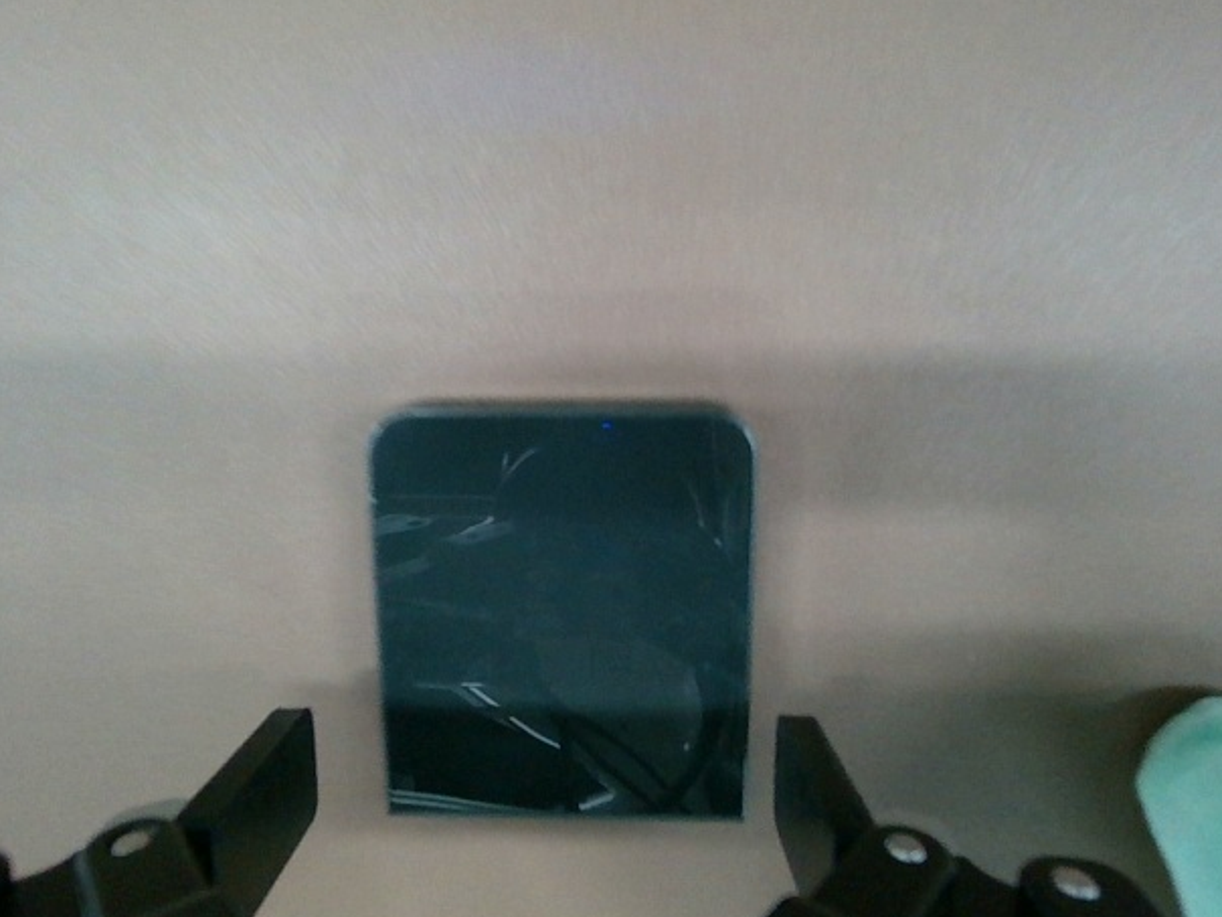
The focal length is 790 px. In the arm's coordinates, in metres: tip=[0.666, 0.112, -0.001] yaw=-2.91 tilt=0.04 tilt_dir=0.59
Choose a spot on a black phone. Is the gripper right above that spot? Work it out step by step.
Black phone: at (561, 608)
Where the gripper would land: (552, 733)
Offset right in the image ≈ 0.003 m
Offset up in the image ≈ 0.028 m
Image right, in the arm's axes = (cos(yaw), sin(yaw)) = (cos(-2.91), sin(-2.91)) = (-0.973, -0.230)
Image up, in the arm's axes = (-sin(yaw), cos(yaw)) = (0.230, -0.973)
Move = offset right × image right + offset up × image up = 0.003 × (-0.973, -0.230) + 0.028 × (0.230, -0.973) = (0.004, -0.028) m
Goal = tip + move = (0.666, 0.112) + (0.004, -0.028) = (0.670, 0.084) m
Length of the move = √(0.004² + (-0.028)²) = 0.028 m
Lined up (within 0.02 m)? 0.028 ≥ 0.02, so no
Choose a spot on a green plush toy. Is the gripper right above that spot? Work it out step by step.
Green plush toy: at (1198, 790)
Where the gripper would land: (552, 733)
Offset right in the image ≈ 0.126 m
Offset up in the image ≈ -0.006 m
Image right, in the arm's axes = (cos(yaw), sin(yaw)) = (cos(-2.91), sin(-2.91)) = (-0.973, -0.230)
Image up, in the arm's axes = (-sin(yaw), cos(yaw)) = (0.230, -0.973)
Move = offset right × image right + offset up × image up = 0.126 × (-0.973, -0.230) + (-0.006) × (0.230, -0.973) = (-0.124, -0.023) m
Goal = tip + move = (0.666, 0.112) + (-0.124, -0.023) = (0.542, 0.089) m
Length of the move = √((-0.124)² + (-0.023)²) = 0.126 m
Lined up (within 0.02 m)? 0.126 ≥ 0.02, so no
